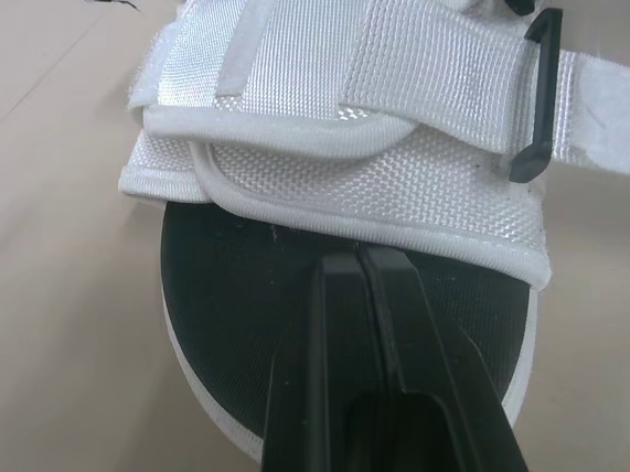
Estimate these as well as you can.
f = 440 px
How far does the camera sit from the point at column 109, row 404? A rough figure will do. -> Somewhere near 4 inches.
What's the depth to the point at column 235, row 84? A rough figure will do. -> It's about 4 inches away.
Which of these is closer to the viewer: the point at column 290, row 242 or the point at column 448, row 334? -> Pretty sure it's the point at column 448, row 334.
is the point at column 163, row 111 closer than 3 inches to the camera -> No
